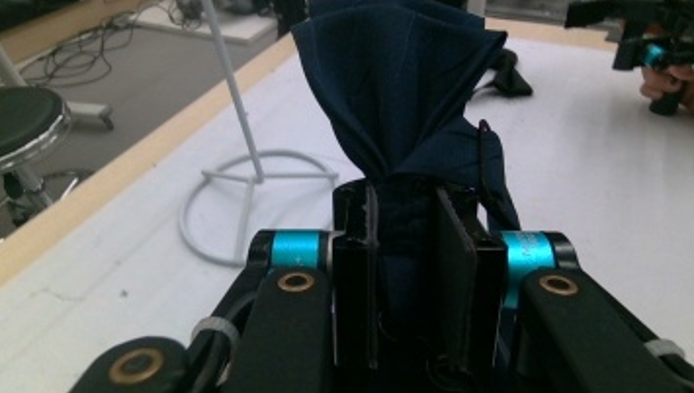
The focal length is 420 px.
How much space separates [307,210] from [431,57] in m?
0.271

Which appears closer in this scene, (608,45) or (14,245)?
(14,245)

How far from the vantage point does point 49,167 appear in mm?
1538

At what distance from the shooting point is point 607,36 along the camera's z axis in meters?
0.575

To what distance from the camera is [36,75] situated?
210.2 cm

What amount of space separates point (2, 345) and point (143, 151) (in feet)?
0.766

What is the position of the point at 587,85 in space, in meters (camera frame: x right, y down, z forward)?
(0.272, -0.126, 0.468)

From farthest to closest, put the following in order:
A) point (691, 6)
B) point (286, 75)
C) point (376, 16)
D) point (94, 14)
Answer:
point (94, 14) → point (286, 75) → point (691, 6) → point (376, 16)

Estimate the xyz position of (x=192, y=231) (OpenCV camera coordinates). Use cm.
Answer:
(-12.6, 2.9, 34.9)

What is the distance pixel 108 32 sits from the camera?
2451 millimetres

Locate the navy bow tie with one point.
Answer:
(405, 79)

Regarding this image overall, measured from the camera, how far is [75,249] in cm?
34.5

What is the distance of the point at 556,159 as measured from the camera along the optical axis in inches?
14.99

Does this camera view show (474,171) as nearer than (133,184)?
Yes

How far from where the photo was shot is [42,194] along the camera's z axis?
112.0 cm

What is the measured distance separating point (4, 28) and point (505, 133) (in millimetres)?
2665

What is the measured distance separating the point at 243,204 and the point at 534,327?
0.323 meters

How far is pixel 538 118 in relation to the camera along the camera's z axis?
1.403ft
